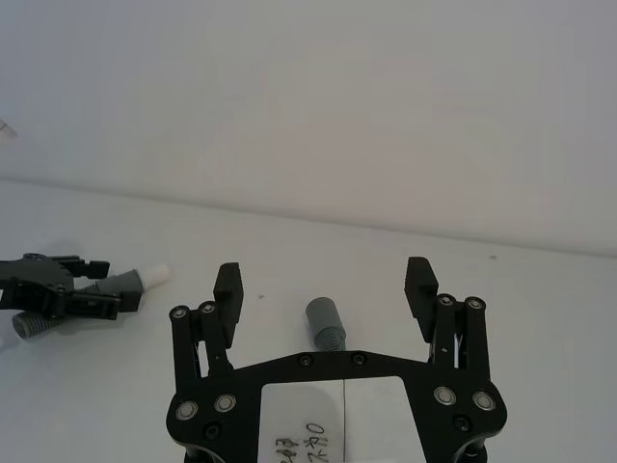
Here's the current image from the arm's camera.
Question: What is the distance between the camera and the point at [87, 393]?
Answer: Approx. 28.1 cm

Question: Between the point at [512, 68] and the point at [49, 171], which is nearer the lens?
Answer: The point at [512, 68]

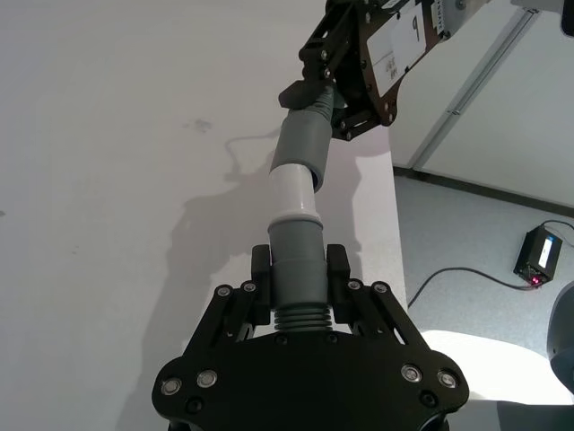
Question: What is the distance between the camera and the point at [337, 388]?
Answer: Approx. 11.1 cm

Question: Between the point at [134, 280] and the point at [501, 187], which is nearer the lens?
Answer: The point at [134, 280]

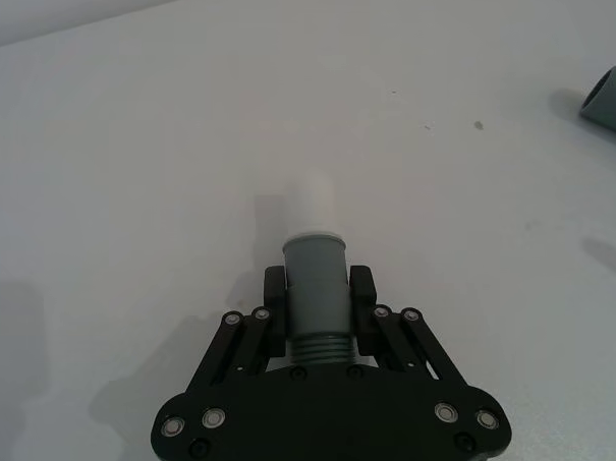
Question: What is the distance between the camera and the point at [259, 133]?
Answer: Approx. 23.1 cm

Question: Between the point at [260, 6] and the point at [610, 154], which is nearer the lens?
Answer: The point at [610, 154]

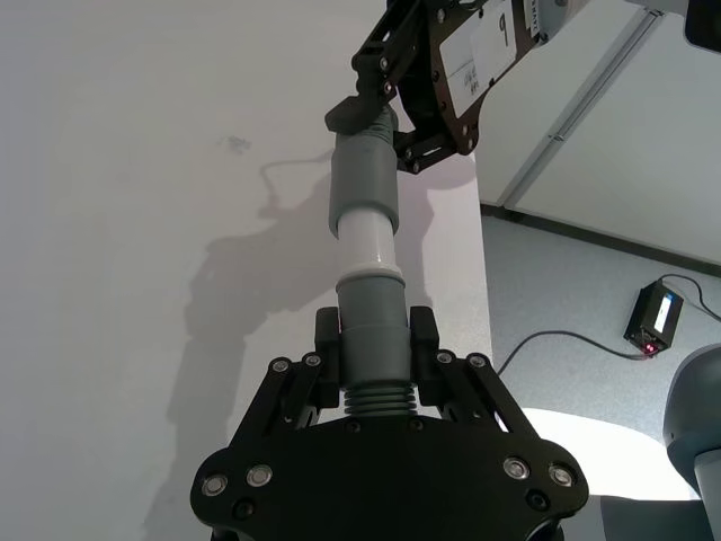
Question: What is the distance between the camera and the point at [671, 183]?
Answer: Approx. 141.5 cm

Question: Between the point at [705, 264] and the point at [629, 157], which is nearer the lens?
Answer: The point at [629, 157]

